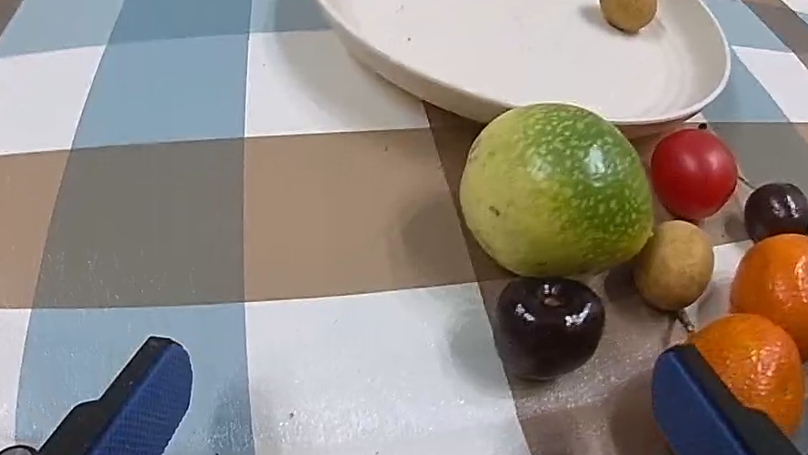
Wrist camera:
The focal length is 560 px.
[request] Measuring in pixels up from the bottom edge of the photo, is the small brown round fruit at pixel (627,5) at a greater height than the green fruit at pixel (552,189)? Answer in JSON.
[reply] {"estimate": "yes"}
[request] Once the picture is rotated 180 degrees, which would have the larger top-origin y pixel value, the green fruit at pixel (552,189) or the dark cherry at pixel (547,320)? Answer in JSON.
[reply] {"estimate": "the green fruit"}
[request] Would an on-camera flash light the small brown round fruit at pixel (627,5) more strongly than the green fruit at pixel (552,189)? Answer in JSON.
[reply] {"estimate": "no"}
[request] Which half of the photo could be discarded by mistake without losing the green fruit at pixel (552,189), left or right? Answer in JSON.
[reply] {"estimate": "left"}
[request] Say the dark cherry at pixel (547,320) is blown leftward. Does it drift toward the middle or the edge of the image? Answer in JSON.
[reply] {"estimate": "the middle"}
